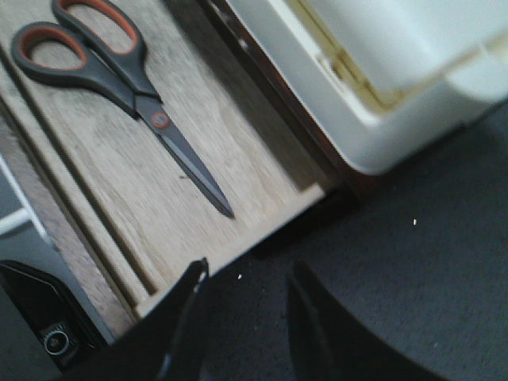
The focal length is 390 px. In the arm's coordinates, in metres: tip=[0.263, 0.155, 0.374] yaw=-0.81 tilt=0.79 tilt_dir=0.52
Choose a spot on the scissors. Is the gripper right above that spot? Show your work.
Scissors: at (128, 87)
Spot straight below the gripper: (209, 319)
Offset right in the image ≈ -0.060 m
Offset up in the image ≈ 0.148 m
Image right, in the arm's axes = (cos(yaw), sin(yaw)) = (cos(-0.81), sin(-0.81)) = (0.689, -0.724)
Image up, in the arm's axes = (-sin(yaw), cos(yaw)) = (0.724, 0.689)
Move = offset right × image right + offset up × image up = -0.060 × (0.689, -0.724) + 0.148 × (0.724, 0.689) = (0.066, 0.145) m
Goal = tip + move = (0.263, 0.155) + (0.066, 0.145) = (0.329, 0.300) m
Length of the move = √(0.066² + 0.145²) = 0.159 m
Lined up (within 0.02 m)? 0.159 ≥ 0.02, so no
